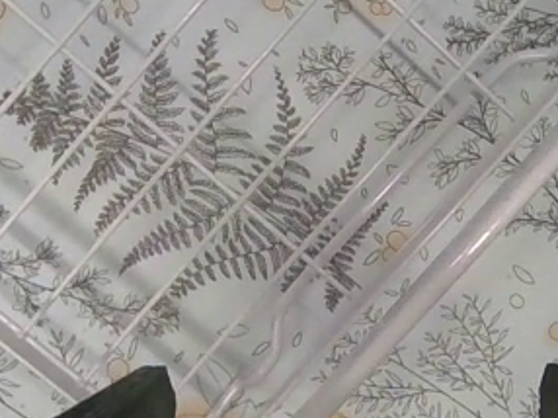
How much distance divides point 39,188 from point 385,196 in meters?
0.136

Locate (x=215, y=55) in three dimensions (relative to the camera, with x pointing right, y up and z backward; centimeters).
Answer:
(-2.4, 5.9, -31.2)

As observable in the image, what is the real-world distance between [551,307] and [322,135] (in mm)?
118

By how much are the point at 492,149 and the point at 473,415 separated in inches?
4.36

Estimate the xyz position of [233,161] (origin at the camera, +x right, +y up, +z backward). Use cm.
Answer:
(-1.8, 1.9, -31.2)

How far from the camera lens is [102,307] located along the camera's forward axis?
0.316 metres

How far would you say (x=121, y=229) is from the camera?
31.5 centimetres

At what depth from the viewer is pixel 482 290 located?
0.309 m

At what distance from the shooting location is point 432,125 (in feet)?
1.012

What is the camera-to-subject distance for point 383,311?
312 mm

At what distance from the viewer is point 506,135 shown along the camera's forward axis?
307 mm

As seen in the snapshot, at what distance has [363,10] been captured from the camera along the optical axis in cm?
30.9

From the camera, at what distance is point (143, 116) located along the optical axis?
31.1 cm

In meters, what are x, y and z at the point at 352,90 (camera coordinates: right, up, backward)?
(0.030, 0.047, -0.310)

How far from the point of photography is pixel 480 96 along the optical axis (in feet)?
1.007

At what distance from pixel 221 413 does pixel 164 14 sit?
0.160 meters

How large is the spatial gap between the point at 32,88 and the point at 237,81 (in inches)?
3.14

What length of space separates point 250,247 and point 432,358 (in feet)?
0.288
